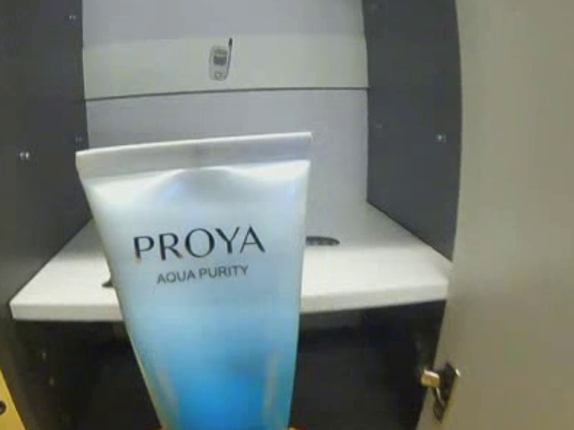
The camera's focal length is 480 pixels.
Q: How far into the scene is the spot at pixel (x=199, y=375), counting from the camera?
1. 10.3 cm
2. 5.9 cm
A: 1.
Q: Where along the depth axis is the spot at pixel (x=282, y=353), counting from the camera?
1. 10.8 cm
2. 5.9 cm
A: 1.
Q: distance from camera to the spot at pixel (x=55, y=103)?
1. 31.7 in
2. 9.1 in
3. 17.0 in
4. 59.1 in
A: 3.
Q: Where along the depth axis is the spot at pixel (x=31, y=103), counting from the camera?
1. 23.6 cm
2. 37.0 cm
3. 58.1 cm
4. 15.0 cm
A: 2.
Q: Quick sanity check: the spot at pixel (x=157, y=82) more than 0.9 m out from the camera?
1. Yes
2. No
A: 2.
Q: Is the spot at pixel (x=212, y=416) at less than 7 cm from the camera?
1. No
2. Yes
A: 1.
